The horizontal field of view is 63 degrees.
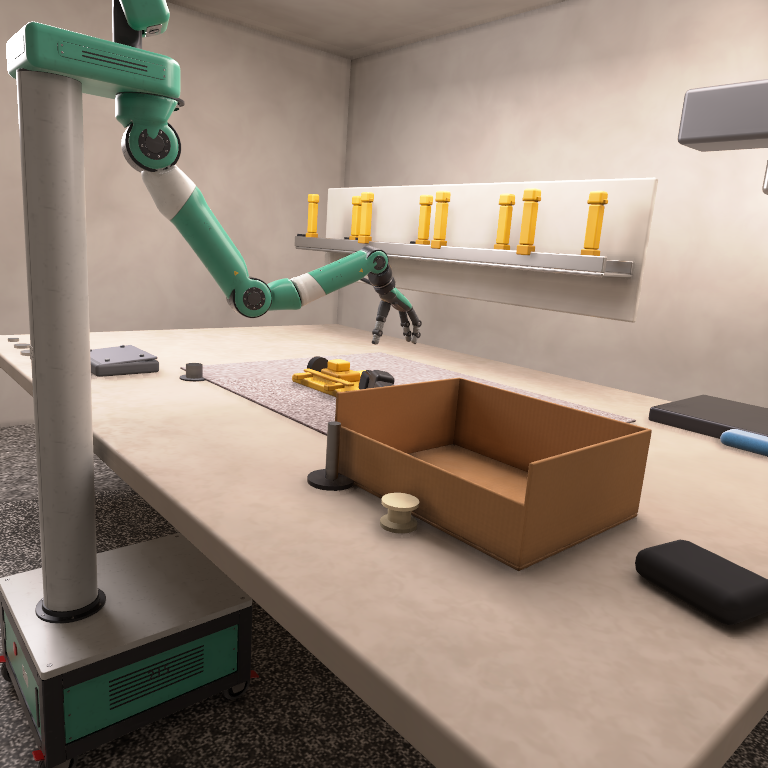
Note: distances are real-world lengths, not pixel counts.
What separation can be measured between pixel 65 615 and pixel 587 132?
10.747 feet

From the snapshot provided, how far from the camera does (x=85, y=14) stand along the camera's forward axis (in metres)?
3.59

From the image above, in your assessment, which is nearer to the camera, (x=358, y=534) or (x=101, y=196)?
(x=358, y=534)

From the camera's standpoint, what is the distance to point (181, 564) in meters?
1.78

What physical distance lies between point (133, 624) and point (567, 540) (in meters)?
1.05

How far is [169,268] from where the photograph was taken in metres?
4.21

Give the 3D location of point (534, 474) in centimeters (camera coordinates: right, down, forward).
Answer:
(24.0, 14.4, 99.4)

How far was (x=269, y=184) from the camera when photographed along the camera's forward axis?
4569 millimetres

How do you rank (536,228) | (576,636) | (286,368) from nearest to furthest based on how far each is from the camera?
(576,636), (286,368), (536,228)

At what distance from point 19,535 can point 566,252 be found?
2.52 m

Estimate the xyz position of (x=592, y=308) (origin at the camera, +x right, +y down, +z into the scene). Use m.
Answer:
(0.865, -0.313, 2.587)

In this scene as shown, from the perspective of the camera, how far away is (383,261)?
174.4 centimetres

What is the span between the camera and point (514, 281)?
2.87 metres

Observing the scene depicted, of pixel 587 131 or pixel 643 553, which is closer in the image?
pixel 643 553

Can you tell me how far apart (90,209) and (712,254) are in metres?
3.49

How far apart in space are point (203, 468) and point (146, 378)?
919 millimetres

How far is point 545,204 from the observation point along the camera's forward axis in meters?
2.71

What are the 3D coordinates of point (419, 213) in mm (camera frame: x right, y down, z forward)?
(187, -899, 3290)

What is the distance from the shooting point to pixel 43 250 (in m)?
1.31

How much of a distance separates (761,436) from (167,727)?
1.81 meters

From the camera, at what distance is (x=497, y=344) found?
13.045ft

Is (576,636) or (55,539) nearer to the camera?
(576,636)

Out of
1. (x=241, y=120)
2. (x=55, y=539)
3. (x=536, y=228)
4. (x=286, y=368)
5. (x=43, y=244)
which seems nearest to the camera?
(x=43, y=244)
